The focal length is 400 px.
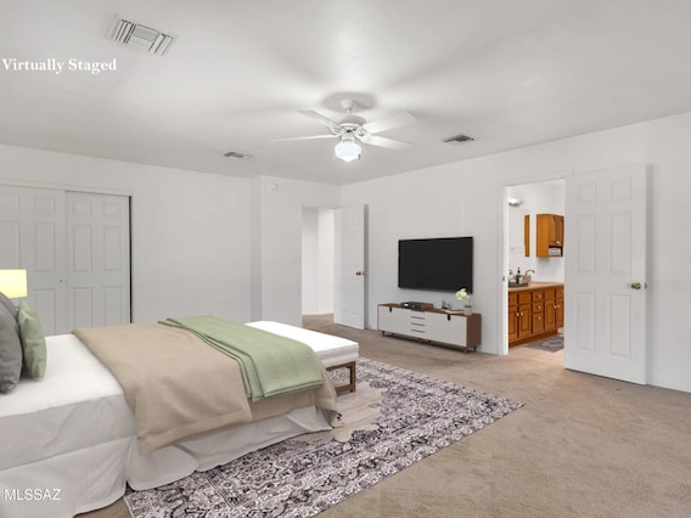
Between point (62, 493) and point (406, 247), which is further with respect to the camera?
point (406, 247)

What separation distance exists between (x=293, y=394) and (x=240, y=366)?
416 millimetres

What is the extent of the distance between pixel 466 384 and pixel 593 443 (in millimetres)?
1253

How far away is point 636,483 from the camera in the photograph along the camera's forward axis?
2178 mm

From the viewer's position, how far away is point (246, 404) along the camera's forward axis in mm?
2344

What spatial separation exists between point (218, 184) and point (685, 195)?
570 centimetres

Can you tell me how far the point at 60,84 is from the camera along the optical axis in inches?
115

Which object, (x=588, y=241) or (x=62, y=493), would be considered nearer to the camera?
(x=62, y=493)

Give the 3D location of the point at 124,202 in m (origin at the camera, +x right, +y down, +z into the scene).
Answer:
(-2.97, -0.76, 5.41)

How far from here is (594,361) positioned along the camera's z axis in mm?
4133

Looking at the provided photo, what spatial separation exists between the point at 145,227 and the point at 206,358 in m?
3.76

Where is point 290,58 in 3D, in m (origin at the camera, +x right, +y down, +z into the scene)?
(-0.35, -1.27, 2.56)

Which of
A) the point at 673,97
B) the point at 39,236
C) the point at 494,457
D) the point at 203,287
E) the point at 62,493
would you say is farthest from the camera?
the point at 203,287

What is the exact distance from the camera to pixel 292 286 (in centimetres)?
659

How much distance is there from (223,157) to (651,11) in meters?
4.40

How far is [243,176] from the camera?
6390mm

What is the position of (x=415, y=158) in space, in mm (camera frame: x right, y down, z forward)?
(914, -1312, 5254)

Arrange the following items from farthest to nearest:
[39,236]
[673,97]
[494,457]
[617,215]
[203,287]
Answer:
[203,287]
[39,236]
[617,215]
[673,97]
[494,457]

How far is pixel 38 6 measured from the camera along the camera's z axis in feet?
6.64

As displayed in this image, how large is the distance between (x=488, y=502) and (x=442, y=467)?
36 centimetres

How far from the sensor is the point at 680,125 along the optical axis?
11.9 ft

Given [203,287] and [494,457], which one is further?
[203,287]

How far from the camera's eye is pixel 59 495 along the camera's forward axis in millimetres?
1863
